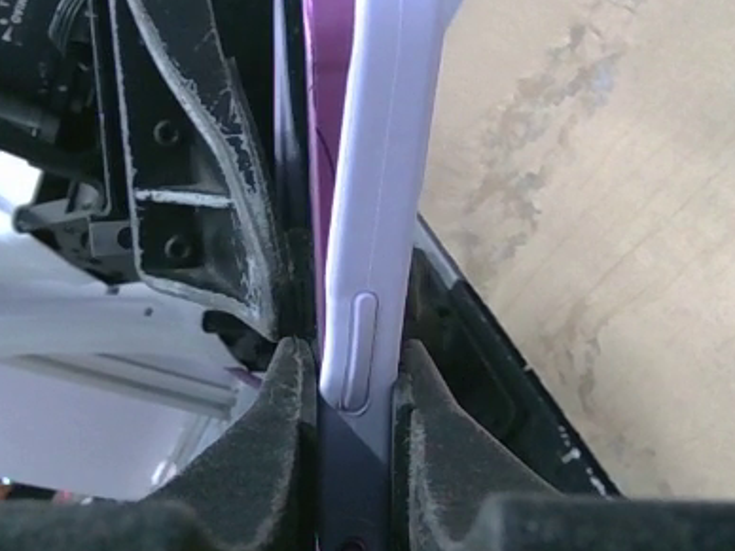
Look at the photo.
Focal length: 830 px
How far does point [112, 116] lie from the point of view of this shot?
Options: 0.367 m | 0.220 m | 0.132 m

0.220 m

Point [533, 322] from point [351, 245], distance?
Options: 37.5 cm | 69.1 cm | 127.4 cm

37.5 cm

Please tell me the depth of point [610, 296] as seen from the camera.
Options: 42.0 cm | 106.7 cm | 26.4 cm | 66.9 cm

42.0 cm

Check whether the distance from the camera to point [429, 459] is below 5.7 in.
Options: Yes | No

Yes

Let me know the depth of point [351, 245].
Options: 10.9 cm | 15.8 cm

10.9 cm

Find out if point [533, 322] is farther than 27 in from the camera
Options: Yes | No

No

